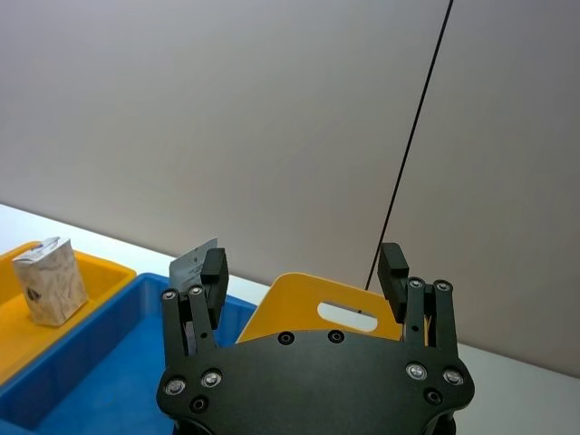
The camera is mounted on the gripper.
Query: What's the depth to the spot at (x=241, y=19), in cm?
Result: 48.5 centimeters
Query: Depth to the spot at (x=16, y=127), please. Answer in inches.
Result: 25.6 inches
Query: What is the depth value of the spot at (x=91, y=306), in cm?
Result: 41.9 centimeters
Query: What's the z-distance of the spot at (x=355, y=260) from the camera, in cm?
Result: 57.5 centimeters
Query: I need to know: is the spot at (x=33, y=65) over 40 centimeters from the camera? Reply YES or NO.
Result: YES
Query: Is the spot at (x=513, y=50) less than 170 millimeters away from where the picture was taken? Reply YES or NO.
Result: NO
